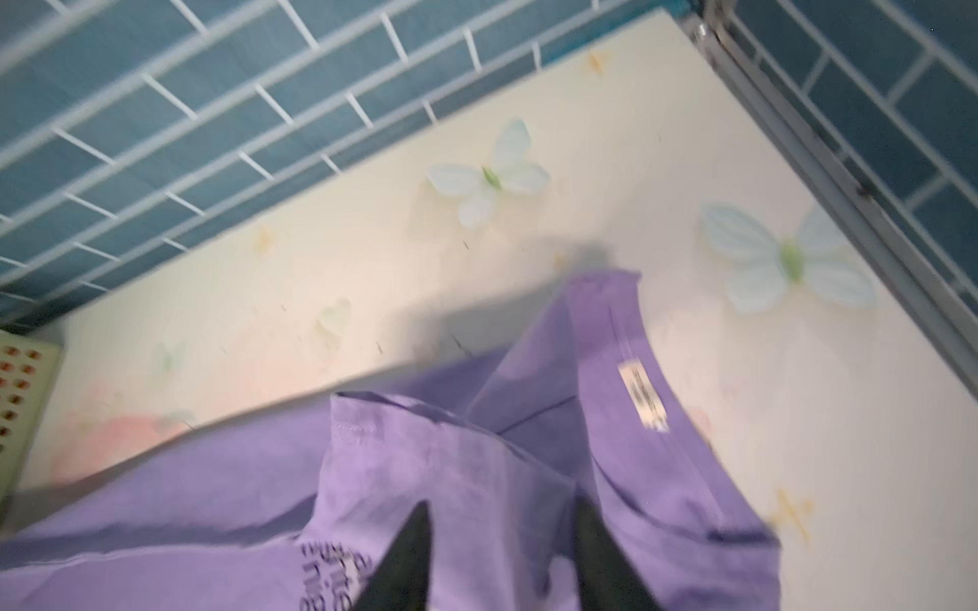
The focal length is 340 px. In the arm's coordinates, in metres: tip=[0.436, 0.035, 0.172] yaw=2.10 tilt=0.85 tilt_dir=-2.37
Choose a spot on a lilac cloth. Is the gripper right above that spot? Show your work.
Lilac cloth: at (260, 516)
Where the gripper would land: (554, 476)
Error right in the picture ≈ -0.233 m
Error up in the picture ≈ -0.028 m
Picture right, in the arm's axes = (cos(yaw), sin(yaw)) = (cos(2.10), sin(2.10)) = (-0.505, 0.863)
Picture up, in the arm's axes = (-sin(yaw), cos(yaw)) = (-0.863, -0.505)
Move = error right · picture right + error up · picture up = -0.233 · (-0.505, 0.863) + (-0.028) · (-0.863, -0.505) = (0.142, -0.187) m
Target = tip + move = (0.436, 0.035) + (0.142, -0.187) = (0.578, -0.152) m
Length of the move = √(0.142² + (-0.187)²) = 0.235 m
Lined up (within 0.02 m)? 0.235 ≥ 0.02, so no
